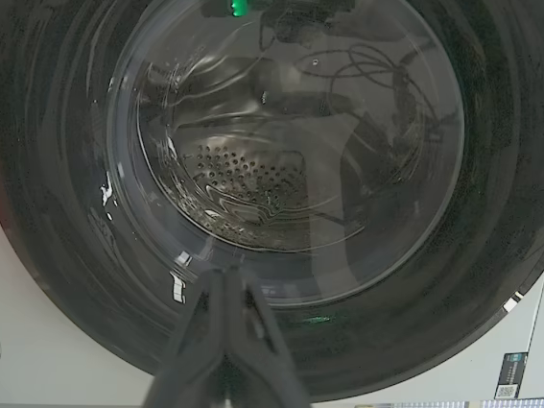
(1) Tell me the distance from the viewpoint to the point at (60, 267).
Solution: approximately 38.4 centimeters
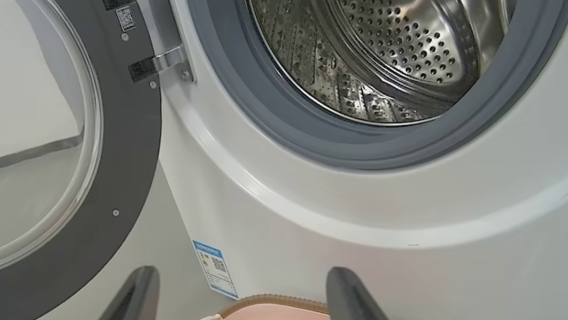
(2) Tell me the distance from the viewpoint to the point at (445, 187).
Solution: approximately 37.1 centimeters
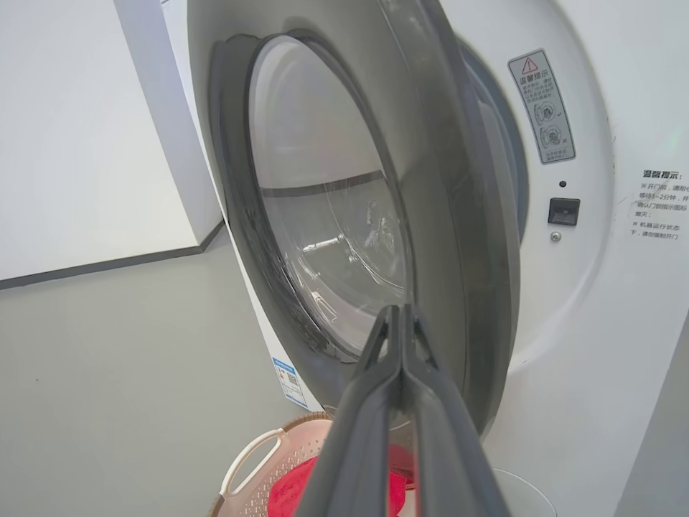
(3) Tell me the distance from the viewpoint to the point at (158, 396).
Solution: approximately 81.8 centimeters
